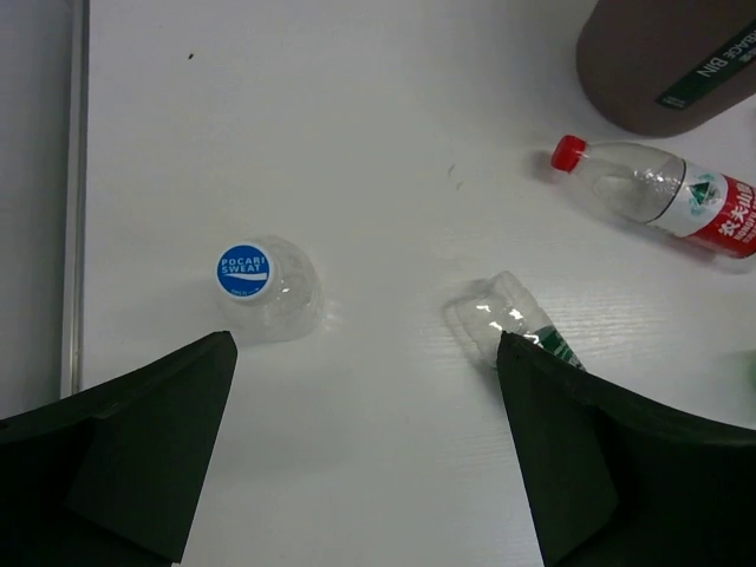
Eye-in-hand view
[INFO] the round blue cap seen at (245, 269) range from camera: 210 millimetres.
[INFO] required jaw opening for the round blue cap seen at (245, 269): 24 millimetres.
